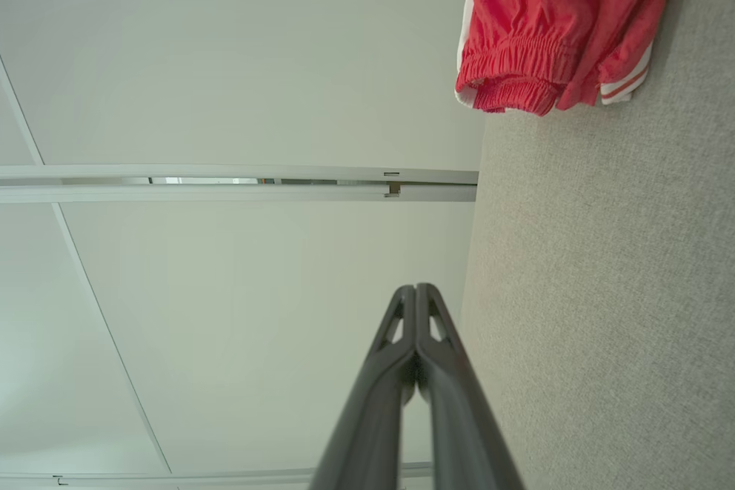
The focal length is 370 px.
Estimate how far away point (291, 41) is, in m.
0.69
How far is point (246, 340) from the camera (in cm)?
98.0
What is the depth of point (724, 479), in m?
0.17
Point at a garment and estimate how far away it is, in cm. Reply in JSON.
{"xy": [547, 50], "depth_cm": 19.0}
